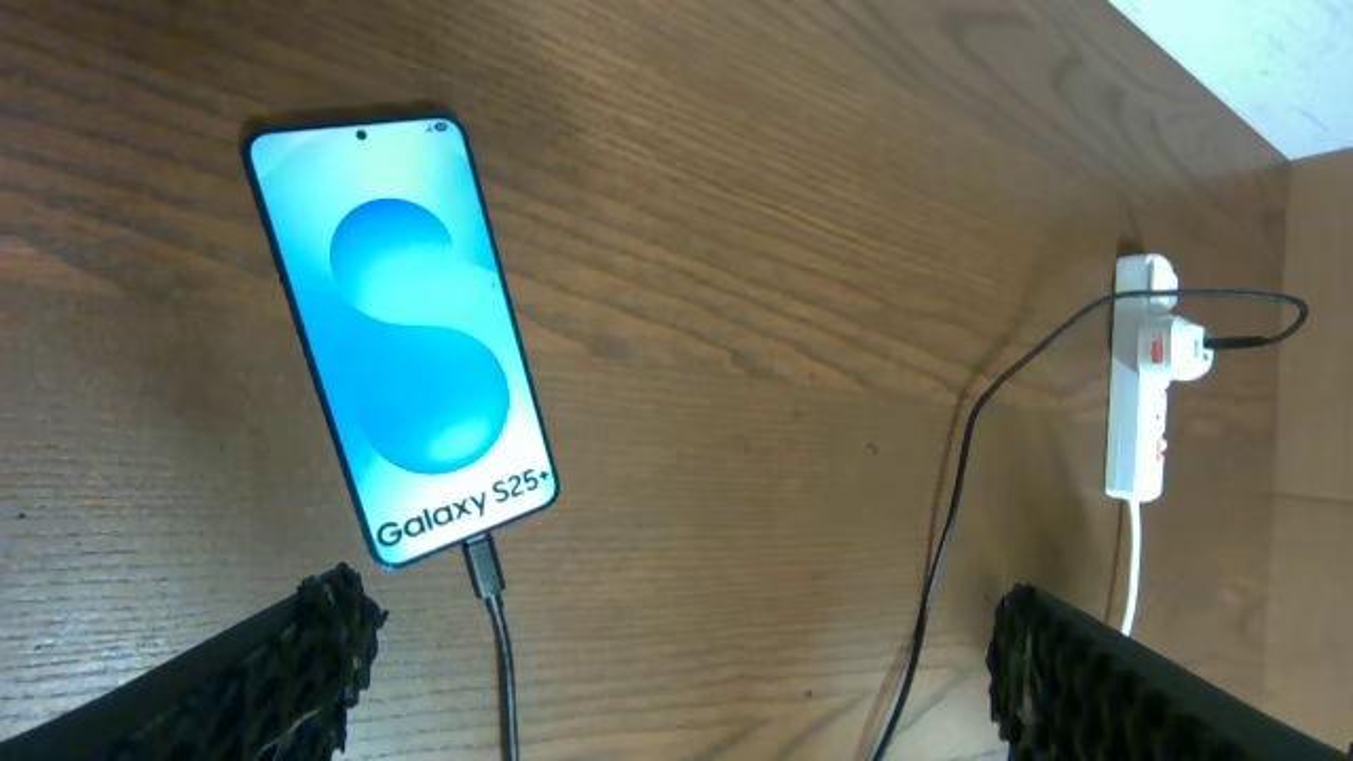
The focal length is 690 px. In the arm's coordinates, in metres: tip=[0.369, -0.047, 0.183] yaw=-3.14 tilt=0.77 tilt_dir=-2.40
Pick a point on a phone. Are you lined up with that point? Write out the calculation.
Phone: pixel (368, 197)
Where the gripper would land, going straight down: (380, 485)
Gap right in the picture ≈ -0.008 m
Gap up in the picture ≈ 0.101 m
Picture right, in the arm's axes = (cos(yaw), sin(yaw)) = (cos(-3.14), sin(-3.14)) = (-1.000, -0.002)
Picture up, in the arm's axes = (-sin(yaw), cos(yaw)) = (0.002, -1.000)
Move = gap right * picture right + gap up * picture up = -0.008 * (-1.000, -0.002) + 0.101 * (0.002, -1.000) = (0.008, -0.101) m
Target = tip + move = (0.369, -0.047) + (0.008, -0.101) = (0.377, -0.148) m
Length of the move = sqrt(0.008^2 + (-0.101)^2) = 0.101 m
Lined up (within 0.02 m)? 0.101 >= 0.02, so no
